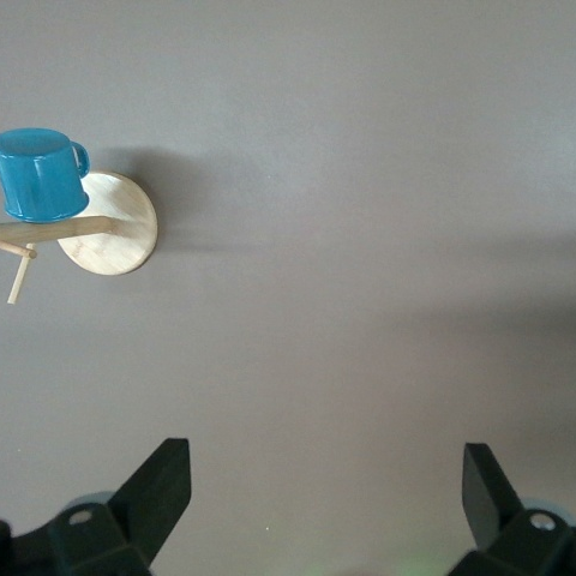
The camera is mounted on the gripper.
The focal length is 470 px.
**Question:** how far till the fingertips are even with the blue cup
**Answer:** Close to 10.9 inches.

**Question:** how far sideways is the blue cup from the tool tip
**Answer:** Roughly 11.1 inches to the left.

